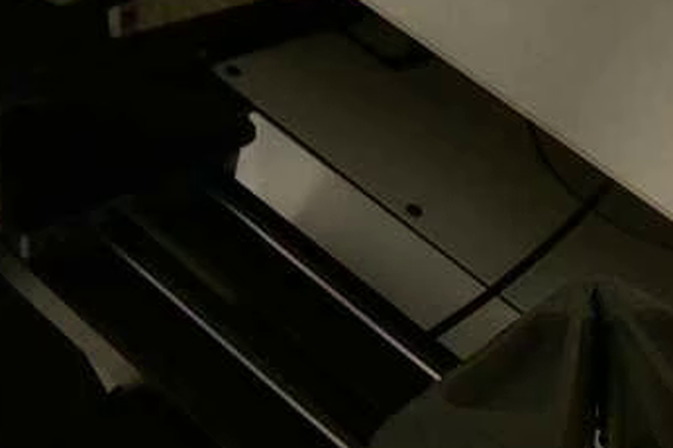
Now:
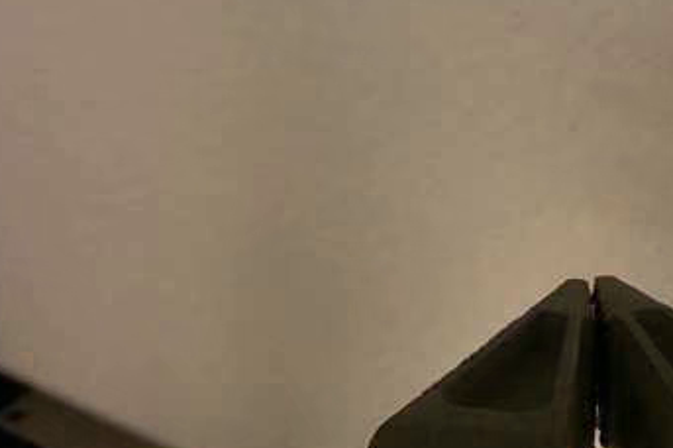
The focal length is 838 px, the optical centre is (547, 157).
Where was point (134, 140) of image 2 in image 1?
out of view
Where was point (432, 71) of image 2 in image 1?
out of view
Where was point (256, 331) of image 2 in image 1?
out of view
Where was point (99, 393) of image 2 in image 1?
out of view
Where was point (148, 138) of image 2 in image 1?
out of view
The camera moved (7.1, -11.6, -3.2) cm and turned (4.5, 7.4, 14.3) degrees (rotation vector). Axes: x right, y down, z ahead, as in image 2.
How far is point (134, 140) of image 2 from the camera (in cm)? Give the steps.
Same point in image 1: out of view, so can't triangulate
Depth ~ 28.6 cm
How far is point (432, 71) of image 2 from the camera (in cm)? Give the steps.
Same point in image 1: out of view, so can't triangulate
Depth ~ 24.4 cm
